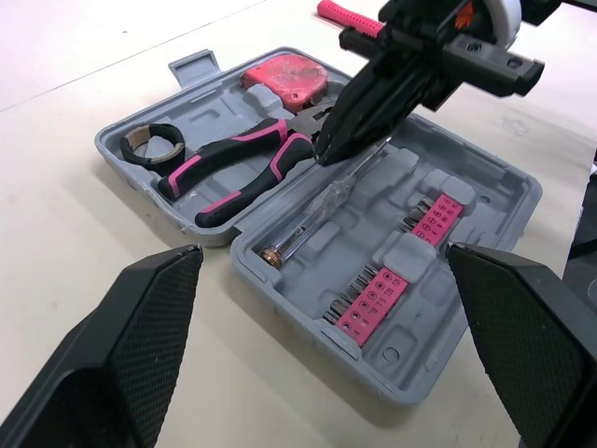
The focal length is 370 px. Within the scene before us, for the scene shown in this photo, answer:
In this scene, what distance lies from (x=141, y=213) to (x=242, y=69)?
15.3 centimetres

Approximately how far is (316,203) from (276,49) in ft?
0.569

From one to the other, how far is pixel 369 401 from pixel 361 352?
1.03 inches

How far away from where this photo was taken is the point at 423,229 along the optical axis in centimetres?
21.4

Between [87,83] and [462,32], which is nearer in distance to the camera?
[462,32]

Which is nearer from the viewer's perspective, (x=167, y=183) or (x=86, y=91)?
(x=167, y=183)

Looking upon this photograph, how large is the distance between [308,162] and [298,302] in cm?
9.7

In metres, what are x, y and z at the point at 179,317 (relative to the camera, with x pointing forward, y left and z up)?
(0.085, 0.027, -0.022)

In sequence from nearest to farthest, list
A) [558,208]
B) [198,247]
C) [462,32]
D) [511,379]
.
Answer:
[511,379] → [198,247] → [462,32] → [558,208]

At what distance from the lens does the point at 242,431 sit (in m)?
0.159

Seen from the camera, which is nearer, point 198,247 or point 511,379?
point 511,379

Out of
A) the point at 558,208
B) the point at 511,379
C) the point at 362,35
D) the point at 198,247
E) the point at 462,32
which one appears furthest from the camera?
the point at 558,208

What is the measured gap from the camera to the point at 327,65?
1.026ft

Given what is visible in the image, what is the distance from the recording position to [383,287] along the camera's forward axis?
18.9 centimetres

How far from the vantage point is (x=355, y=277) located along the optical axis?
0.657 ft

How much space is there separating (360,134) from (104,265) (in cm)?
15.5

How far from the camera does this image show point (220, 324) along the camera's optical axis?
0.187m

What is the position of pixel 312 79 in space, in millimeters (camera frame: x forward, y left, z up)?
(298, -13, 115)

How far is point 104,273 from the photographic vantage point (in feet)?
0.658

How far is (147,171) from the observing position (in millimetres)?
228

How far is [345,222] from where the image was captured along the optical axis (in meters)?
0.221

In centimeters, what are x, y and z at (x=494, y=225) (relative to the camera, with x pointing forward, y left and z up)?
(23.4, -12.6, -0.2)

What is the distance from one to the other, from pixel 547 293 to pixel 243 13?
1.435ft
